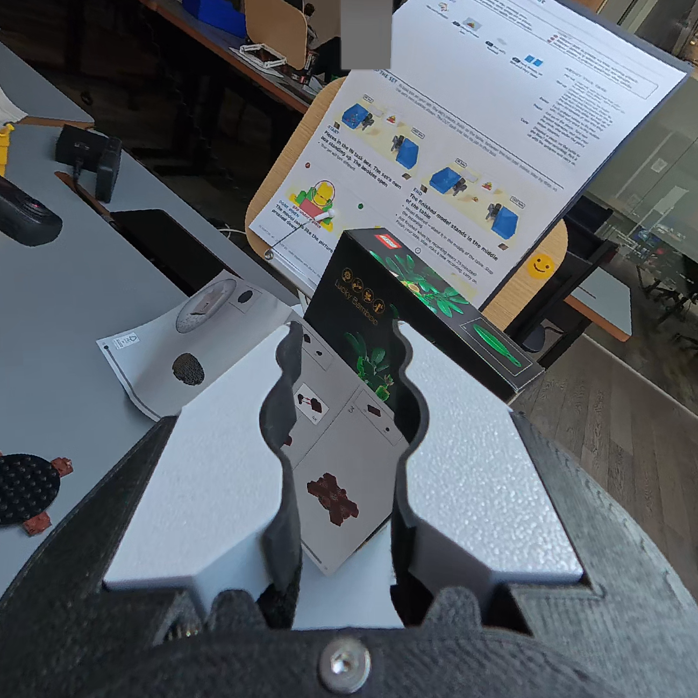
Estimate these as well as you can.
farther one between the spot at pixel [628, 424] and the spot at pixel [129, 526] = the spot at pixel [628, 424]
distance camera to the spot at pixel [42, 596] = 60 mm
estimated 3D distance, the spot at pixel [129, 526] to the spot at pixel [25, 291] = 560 mm
